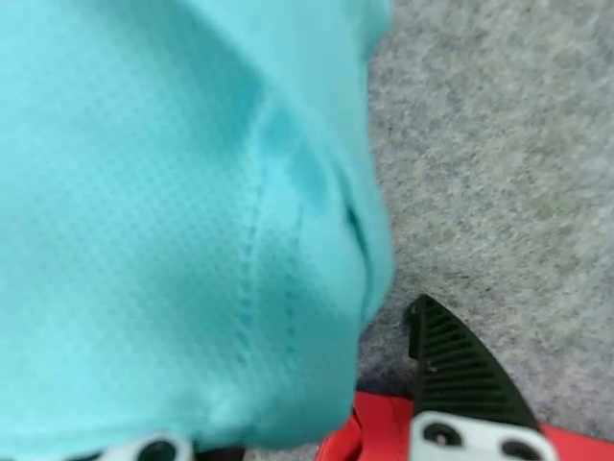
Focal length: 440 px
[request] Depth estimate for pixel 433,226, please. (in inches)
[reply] 4.4 in
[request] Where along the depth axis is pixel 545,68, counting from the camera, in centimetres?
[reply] 10.1 cm
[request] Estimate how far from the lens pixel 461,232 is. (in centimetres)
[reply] 11.3 cm
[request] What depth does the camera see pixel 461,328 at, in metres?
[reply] 0.100 m
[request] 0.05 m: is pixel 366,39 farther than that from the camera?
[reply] Yes
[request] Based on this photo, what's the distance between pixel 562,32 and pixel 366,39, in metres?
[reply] 0.045 m
